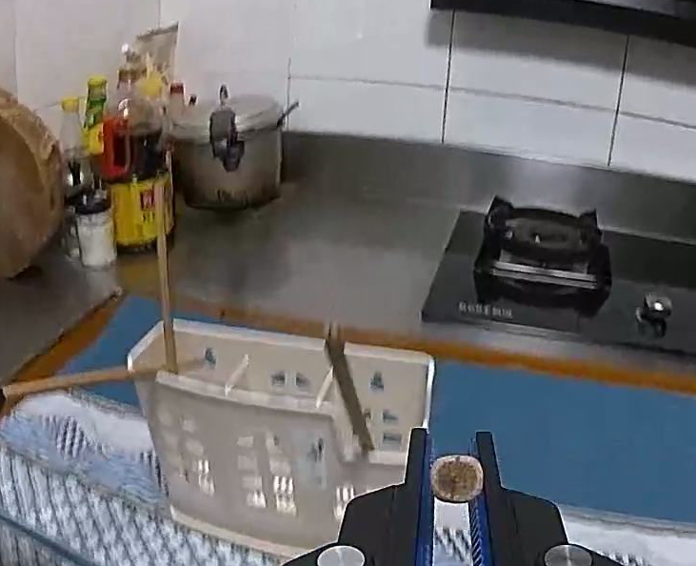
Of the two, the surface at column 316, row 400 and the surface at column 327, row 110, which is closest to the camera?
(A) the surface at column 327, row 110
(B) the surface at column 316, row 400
B
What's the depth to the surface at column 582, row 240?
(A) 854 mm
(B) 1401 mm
A
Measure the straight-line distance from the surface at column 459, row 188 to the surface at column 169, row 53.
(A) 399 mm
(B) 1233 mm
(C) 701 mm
C
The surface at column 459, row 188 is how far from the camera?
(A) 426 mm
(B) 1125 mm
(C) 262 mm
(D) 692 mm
B
